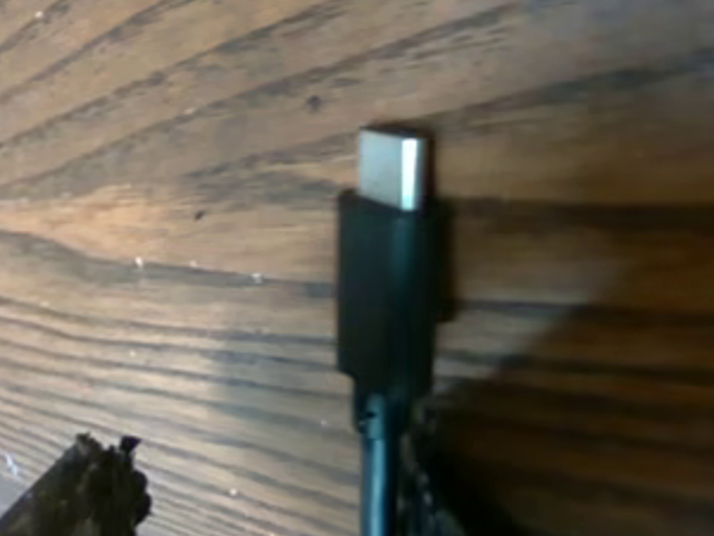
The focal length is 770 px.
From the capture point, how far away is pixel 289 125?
3.45 inches

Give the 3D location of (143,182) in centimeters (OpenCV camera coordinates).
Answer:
(-3.0, -1.2, 10.7)

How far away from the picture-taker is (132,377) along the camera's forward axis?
13.3 centimetres

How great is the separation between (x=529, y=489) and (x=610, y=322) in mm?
26

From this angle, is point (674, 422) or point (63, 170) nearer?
point (674, 422)

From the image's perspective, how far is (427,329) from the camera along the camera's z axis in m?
0.09

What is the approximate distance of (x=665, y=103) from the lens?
0.07 meters

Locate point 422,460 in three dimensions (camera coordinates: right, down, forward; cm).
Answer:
(0.7, 2.2, 9.1)

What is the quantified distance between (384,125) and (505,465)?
4.2 centimetres

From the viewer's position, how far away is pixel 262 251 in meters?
0.10

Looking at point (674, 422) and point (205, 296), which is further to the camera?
point (205, 296)

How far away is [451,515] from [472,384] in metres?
0.02

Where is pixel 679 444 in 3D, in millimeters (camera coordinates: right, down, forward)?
(31, 17, 79)

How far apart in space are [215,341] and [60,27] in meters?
0.05

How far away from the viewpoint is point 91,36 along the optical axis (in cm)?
9.9

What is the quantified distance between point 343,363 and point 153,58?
0.04 m

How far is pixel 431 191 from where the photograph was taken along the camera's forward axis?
8.1 centimetres

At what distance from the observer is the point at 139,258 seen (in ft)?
0.38

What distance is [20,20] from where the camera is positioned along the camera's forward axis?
0.11 m

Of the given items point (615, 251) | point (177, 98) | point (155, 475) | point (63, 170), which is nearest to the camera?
point (615, 251)

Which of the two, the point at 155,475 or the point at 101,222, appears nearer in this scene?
the point at 101,222

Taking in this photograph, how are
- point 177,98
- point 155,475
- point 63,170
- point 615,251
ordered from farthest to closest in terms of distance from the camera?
point 155,475, point 63,170, point 177,98, point 615,251

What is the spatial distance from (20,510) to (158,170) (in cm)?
4.9
